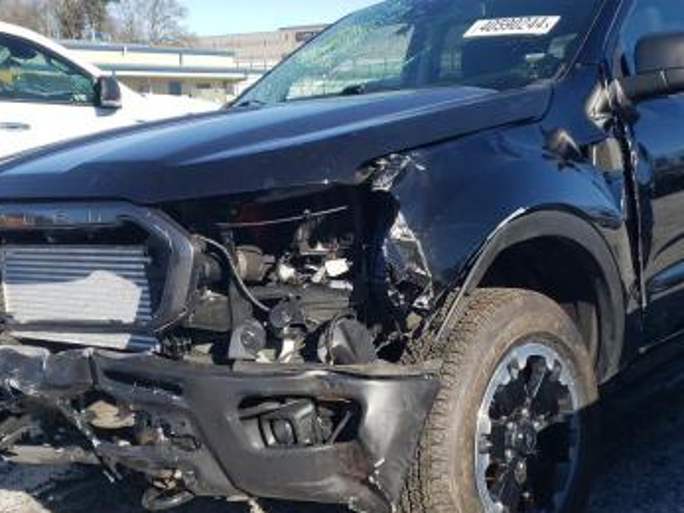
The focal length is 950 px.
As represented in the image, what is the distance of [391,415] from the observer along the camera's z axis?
7.67 feet

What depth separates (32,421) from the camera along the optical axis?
2900 millimetres

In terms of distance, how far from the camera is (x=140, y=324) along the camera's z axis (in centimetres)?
258

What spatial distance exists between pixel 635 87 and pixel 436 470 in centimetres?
161

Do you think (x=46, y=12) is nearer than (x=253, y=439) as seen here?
No

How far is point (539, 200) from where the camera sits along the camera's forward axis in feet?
9.17

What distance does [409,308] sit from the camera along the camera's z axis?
2441mm

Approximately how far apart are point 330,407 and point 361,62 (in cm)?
193

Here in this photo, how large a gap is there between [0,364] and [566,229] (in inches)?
66.9

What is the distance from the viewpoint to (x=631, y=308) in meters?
3.25

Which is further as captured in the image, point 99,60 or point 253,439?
point 99,60

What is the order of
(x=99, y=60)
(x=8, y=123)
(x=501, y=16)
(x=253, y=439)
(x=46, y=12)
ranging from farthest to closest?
(x=46, y=12)
(x=99, y=60)
(x=8, y=123)
(x=501, y=16)
(x=253, y=439)

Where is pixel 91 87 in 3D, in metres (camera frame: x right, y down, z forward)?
(-1.99, -1.34, 7.84)

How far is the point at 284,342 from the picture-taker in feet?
7.93

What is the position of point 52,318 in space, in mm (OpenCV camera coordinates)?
(-842, 183, 2828)

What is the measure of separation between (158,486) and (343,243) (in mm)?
816

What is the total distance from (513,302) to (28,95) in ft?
19.0

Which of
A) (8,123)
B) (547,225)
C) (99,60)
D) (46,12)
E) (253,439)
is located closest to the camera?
(253,439)

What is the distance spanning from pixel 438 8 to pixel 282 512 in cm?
212

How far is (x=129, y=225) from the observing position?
2.55m

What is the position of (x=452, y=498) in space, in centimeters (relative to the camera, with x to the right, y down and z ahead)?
(30, 65, 252)

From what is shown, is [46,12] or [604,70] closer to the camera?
[604,70]

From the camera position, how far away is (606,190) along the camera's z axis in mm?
3115
